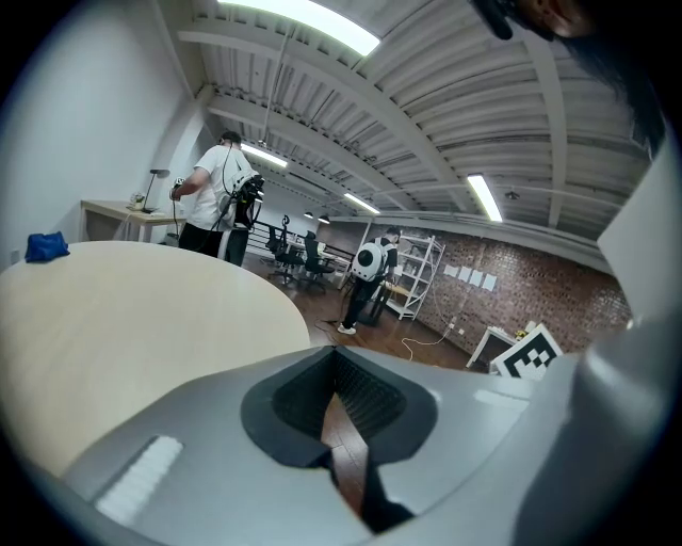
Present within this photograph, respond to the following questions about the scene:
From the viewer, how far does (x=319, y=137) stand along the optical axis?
2286 mm

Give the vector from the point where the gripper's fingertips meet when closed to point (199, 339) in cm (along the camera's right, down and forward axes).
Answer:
(-28.4, 8.6, 14.0)

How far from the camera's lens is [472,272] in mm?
2551

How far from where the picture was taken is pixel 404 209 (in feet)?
11.774

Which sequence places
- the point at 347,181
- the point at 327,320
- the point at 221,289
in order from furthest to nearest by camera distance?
1. the point at 347,181
2. the point at 327,320
3. the point at 221,289

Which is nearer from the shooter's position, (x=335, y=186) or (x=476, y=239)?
(x=476, y=239)

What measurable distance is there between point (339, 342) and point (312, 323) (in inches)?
16.11

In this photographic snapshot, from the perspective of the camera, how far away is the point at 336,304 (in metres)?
2.776

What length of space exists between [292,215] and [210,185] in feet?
12.830

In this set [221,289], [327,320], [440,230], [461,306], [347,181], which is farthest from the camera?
[347,181]

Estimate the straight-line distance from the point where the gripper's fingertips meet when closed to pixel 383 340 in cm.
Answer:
226.2

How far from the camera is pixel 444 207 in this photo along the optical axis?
314.7 centimetres

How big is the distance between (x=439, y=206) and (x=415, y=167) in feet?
4.564

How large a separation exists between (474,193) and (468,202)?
0.680 feet

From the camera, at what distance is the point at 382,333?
2.297m

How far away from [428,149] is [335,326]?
8.730ft

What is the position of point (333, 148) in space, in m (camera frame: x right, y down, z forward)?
(-0.074, -2.154, 2.443)

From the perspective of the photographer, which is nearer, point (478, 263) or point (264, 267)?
point (478, 263)

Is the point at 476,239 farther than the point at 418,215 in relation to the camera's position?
No

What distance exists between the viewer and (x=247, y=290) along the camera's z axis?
546mm

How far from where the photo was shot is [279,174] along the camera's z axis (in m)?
4.068

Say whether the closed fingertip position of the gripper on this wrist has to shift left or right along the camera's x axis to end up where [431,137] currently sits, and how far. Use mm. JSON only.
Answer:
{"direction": "right", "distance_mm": 1205}

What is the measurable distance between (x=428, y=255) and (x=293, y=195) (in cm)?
398.5

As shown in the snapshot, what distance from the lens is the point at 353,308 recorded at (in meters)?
1.934

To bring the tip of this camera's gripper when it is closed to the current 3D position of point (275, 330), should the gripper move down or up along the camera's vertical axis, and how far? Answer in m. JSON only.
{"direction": "down", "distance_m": 0.106}

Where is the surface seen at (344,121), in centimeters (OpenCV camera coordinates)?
(11.0, -218.2, 184.0)

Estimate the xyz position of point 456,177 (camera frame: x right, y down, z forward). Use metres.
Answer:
(1.892, -1.474, 1.990)
